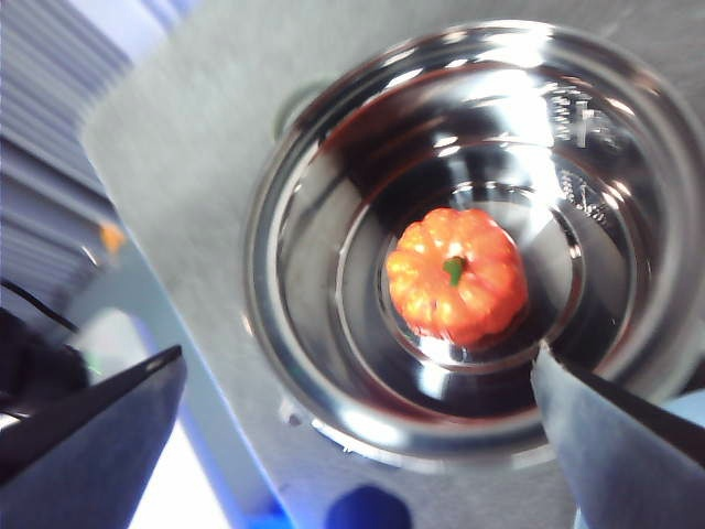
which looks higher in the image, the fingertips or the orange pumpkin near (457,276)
In the image, the orange pumpkin near (457,276) appears higher than the fingertips.

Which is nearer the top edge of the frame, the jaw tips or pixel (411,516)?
The jaw tips are nearer the top of the frame than pixel (411,516).

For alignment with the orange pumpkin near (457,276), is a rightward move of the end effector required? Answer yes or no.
yes

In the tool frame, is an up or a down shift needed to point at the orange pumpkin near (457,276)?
Go down.

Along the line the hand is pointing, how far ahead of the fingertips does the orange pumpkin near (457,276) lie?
Around 125 millimetres to go.

